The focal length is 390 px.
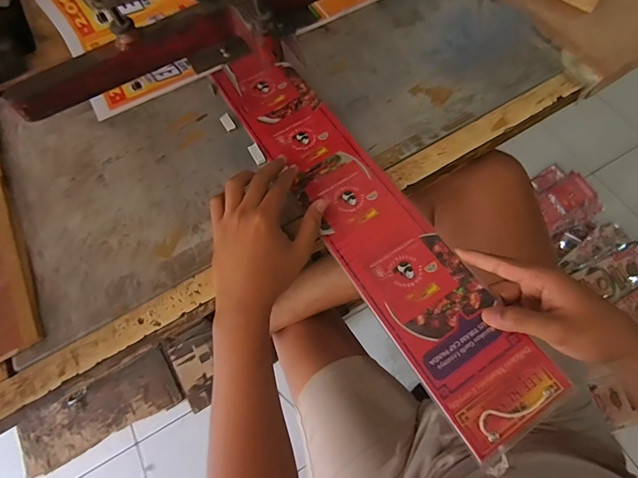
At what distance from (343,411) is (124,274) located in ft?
1.16

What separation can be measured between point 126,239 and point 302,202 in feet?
0.68

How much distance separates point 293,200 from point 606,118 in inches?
71.36

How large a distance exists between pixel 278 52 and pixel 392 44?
20.9cm

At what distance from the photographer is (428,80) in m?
0.51

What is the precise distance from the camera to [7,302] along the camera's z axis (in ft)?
1.44

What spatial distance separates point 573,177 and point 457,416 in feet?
4.25

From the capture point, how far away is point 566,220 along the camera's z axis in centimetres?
130.7

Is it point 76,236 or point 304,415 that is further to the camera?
point 304,415

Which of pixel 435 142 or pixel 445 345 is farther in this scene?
pixel 435 142

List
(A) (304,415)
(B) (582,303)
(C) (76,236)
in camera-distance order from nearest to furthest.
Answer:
(B) (582,303)
(C) (76,236)
(A) (304,415)

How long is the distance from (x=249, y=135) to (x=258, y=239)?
178mm

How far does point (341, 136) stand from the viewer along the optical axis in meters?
0.49

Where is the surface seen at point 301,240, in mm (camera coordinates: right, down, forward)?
(-16, 1, 410)

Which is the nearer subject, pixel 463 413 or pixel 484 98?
pixel 463 413

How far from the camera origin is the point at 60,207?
49.3cm

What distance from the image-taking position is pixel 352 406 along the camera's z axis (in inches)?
22.62

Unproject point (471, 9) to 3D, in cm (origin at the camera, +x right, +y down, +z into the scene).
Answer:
(23.1, -34.6, 55.2)

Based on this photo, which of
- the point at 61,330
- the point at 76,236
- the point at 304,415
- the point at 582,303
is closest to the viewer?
the point at 582,303

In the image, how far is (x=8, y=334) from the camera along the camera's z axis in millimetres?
426

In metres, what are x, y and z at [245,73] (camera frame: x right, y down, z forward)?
(-0.103, -0.237, 0.552)

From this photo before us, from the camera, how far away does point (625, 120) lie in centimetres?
156.9

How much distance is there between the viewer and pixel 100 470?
123.9 centimetres
